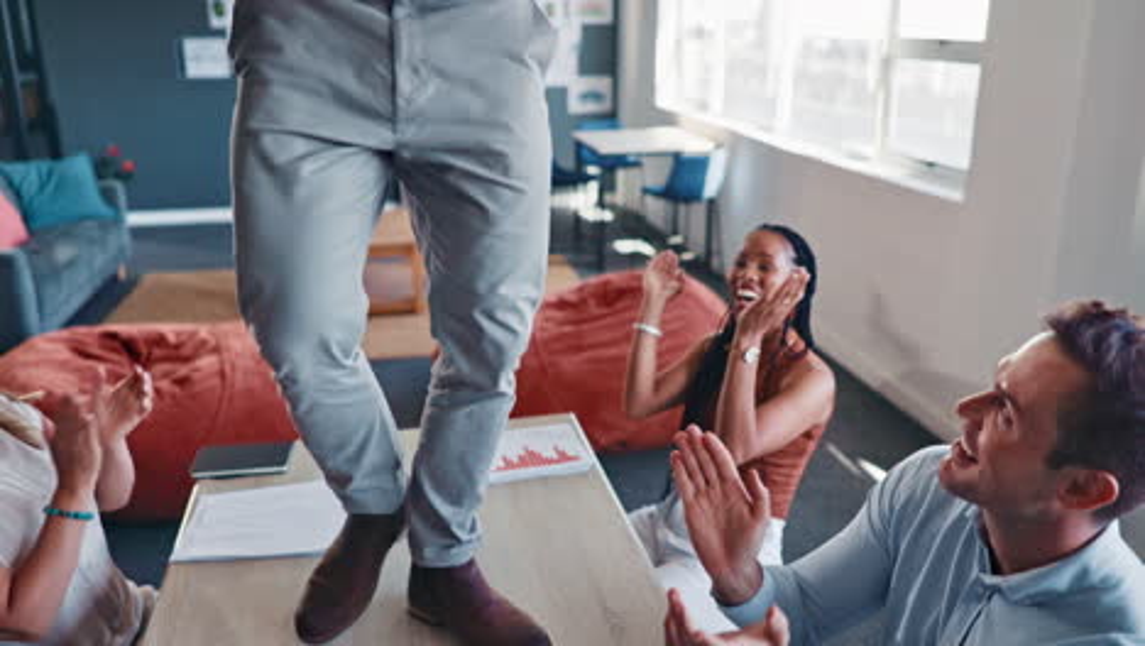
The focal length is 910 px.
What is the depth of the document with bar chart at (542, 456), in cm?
202.8
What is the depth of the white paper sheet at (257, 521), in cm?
174.4
